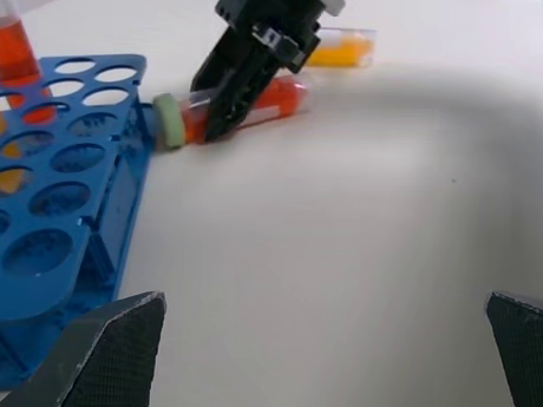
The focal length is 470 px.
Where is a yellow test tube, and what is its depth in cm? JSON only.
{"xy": [341, 52], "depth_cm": 41.6}
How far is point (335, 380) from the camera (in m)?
0.192
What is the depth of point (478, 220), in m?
0.263
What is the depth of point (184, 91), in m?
0.390
